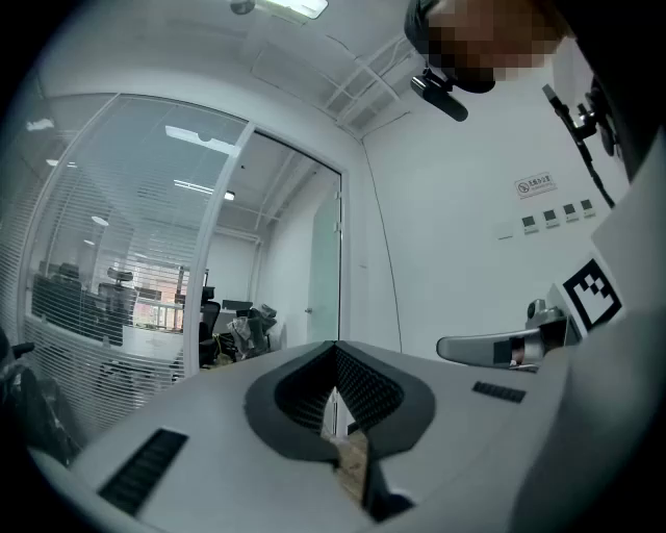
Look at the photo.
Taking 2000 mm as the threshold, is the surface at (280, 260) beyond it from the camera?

yes

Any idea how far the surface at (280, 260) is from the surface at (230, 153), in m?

Looks like 2.816 m.

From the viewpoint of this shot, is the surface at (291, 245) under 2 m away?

no

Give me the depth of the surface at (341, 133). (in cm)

The surface at (341, 133) sits about 164.1 cm away.

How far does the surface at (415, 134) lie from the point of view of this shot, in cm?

Close to 116.0 cm.

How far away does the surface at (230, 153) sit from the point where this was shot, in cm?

It's about 83.1 cm away.

